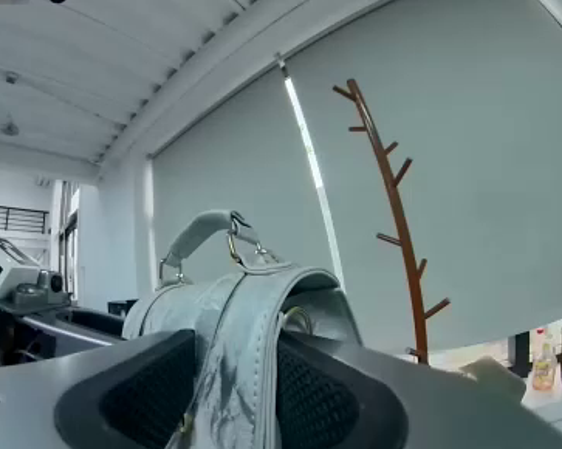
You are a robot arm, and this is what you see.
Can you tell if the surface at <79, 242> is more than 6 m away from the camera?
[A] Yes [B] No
B

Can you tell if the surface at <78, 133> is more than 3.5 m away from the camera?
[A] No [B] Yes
A

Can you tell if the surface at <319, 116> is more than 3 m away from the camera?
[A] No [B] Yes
A

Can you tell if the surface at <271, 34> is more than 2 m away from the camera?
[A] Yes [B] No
B

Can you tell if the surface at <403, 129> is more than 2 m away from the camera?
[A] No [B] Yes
A

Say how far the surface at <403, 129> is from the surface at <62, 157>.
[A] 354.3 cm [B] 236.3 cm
A

